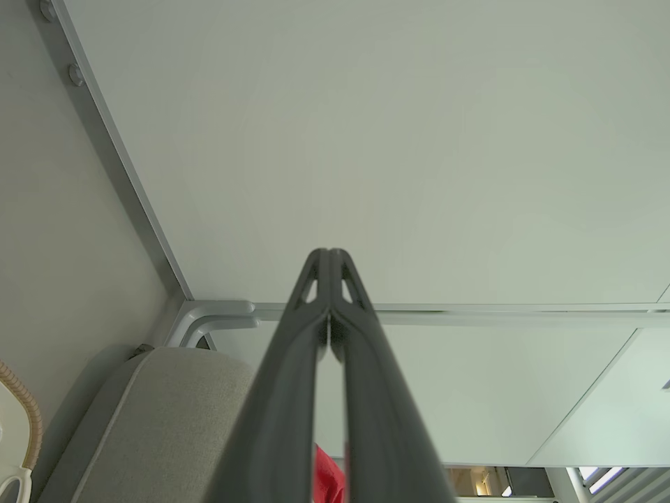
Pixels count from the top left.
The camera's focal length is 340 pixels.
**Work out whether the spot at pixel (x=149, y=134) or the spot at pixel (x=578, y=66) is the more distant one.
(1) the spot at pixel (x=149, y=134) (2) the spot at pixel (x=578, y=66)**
1

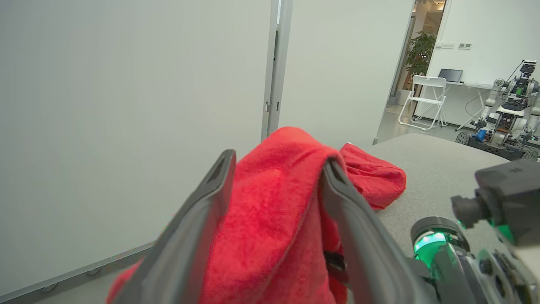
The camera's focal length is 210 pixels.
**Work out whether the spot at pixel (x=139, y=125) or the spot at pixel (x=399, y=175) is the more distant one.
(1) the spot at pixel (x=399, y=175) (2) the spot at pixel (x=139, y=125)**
2

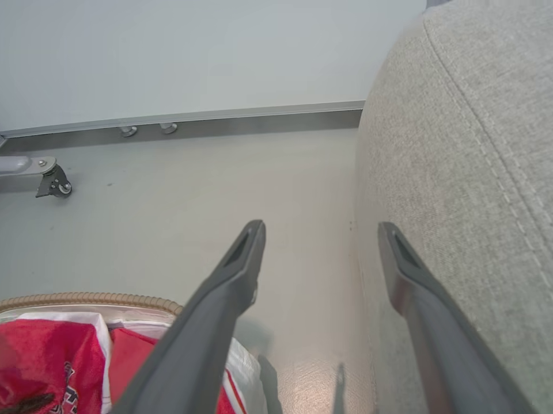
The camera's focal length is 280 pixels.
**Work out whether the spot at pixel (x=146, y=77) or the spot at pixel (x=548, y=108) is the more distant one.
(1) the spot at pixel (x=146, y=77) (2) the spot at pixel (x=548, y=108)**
1

